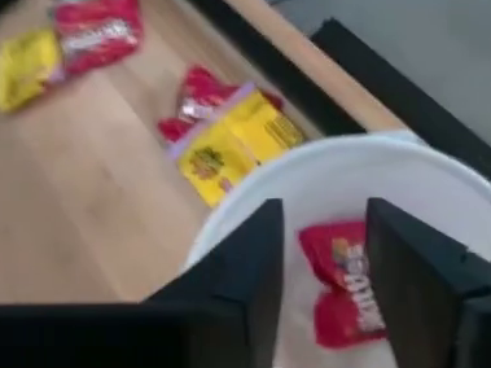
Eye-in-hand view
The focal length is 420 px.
Which fits the blank to make this true, closer to or farther from: 'the red candy seen at <350, 325> is ___ the camera than the red sweet seen at <99, 27>'? closer to
If this photo were turned upside down, would the red sweet seen at <99, 27> show up to the left or right of the red candy seen at <350, 325>? right
From the camera's spot, on which side of the red candy seen at <350, 325> should I tell someone to look for the red sweet seen at <99, 27>, right or left? left
